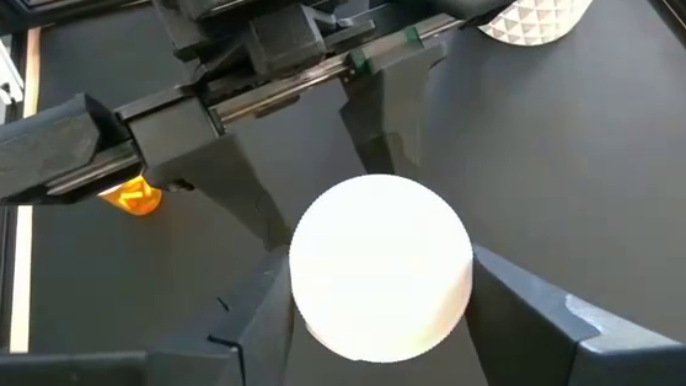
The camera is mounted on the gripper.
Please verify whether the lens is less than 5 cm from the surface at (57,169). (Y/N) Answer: N
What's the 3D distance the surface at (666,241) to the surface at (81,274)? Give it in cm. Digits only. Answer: 52.1
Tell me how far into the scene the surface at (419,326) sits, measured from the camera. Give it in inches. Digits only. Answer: 3.7
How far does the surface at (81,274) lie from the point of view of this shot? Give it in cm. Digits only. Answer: 37.1
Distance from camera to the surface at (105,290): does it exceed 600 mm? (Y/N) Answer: N
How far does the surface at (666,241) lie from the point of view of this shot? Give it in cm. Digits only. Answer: 33.3
